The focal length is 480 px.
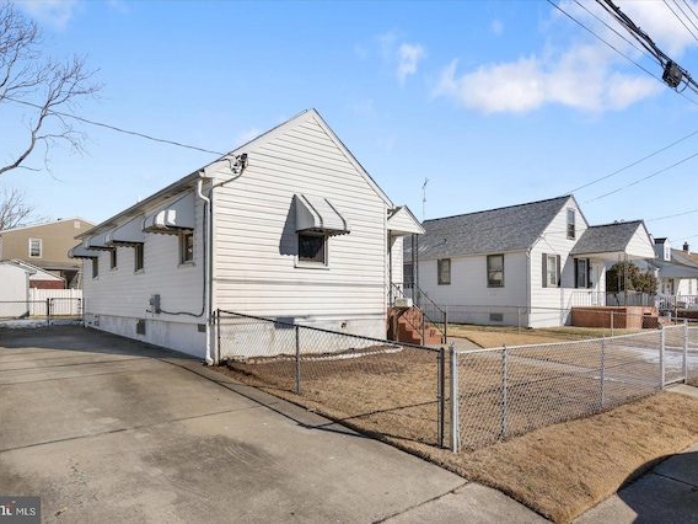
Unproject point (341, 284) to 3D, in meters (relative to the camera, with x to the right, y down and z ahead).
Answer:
(-0.23, 0.64, 13.55)

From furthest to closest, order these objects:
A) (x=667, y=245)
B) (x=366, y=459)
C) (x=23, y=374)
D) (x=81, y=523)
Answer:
(x=667, y=245) > (x=23, y=374) > (x=366, y=459) > (x=81, y=523)

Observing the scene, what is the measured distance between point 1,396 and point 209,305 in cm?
420

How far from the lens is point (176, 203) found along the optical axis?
450 inches

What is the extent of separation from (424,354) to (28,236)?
4197 centimetres

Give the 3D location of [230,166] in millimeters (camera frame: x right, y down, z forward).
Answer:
(-2816, -2260, 11351)

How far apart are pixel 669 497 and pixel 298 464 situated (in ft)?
12.7

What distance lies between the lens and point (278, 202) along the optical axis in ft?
40.3

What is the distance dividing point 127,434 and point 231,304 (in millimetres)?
5394

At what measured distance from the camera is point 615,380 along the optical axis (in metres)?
9.45

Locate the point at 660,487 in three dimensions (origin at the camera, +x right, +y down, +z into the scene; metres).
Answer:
(3.36, 2.43, 5.16)

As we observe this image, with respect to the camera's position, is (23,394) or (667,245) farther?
(667,245)

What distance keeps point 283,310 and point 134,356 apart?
3.83 metres

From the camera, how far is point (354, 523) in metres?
4.01

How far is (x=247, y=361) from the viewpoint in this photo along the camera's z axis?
1120cm

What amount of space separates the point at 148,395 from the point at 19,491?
3.66 m

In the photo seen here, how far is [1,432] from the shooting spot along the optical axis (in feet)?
19.9

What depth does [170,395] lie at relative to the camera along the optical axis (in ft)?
26.5

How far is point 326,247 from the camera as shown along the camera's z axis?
1327cm

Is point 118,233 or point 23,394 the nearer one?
point 23,394

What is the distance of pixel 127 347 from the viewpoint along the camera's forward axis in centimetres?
1355

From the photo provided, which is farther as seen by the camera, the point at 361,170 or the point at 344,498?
the point at 361,170

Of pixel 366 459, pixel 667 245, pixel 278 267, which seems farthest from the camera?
pixel 667 245
